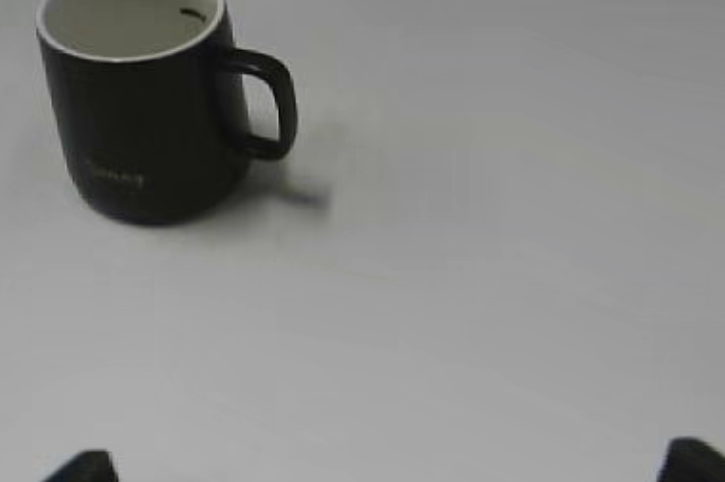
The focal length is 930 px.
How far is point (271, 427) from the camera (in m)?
0.375
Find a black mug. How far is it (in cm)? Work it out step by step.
Pixel: (142, 61)
Edges: (56, 113), (280, 63)
Size in pixels = sqrt((280 - 56)**2 + (113 - 63)**2) = 230 px
True size ~ 10.0 cm
Distance from the camera = focal length * true size / size in pixels = 930 * 10.0 / 230 = 40.4 cm
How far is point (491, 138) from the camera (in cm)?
49.0
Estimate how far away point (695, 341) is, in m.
0.408
